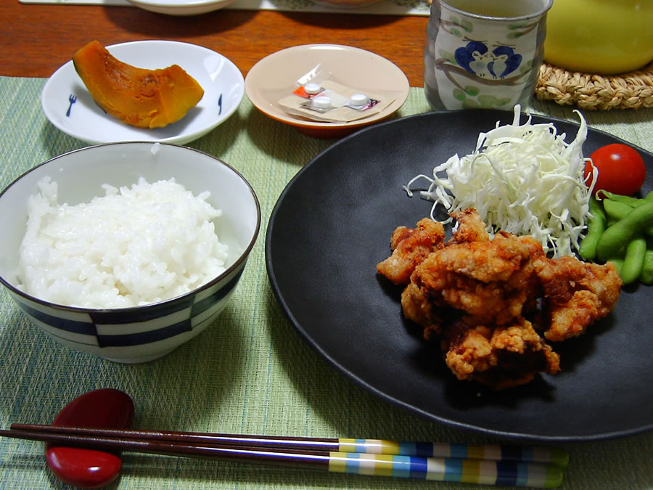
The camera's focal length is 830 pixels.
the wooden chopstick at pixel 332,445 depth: 328mm
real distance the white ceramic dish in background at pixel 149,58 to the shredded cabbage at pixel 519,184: 242mm
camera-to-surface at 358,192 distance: 423mm
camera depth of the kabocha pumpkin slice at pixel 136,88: 475mm
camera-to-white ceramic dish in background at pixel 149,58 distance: 514mm
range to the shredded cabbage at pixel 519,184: 420mm
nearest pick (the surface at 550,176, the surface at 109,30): the surface at 550,176
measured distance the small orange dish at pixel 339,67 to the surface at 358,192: 124mm
